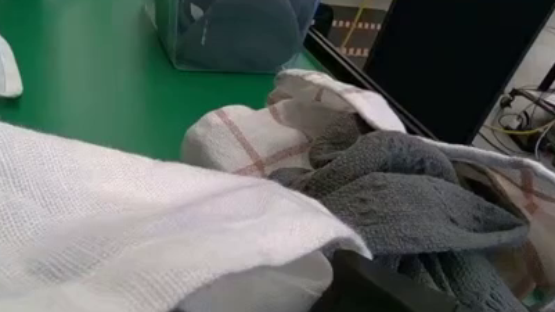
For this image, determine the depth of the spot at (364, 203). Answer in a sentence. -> That's 7.6 inches.
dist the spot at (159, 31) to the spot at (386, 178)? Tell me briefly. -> Estimated: 16.0 inches.
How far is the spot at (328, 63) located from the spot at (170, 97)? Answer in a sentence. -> It's about 8.6 inches.
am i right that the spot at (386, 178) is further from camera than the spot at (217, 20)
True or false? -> false
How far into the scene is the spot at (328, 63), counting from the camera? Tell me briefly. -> Roughly 22.4 inches.
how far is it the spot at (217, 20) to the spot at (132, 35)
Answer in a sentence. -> It comes to 5.4 inches.
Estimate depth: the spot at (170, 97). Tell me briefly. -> Depth: 17.2 inches.
